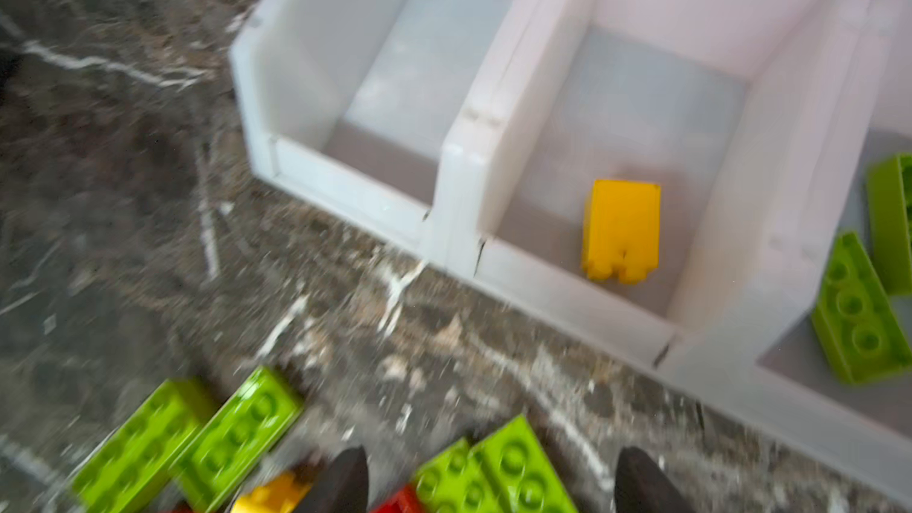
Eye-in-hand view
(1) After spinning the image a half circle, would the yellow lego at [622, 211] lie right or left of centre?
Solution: left
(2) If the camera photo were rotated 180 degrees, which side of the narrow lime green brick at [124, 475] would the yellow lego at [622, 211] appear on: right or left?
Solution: left
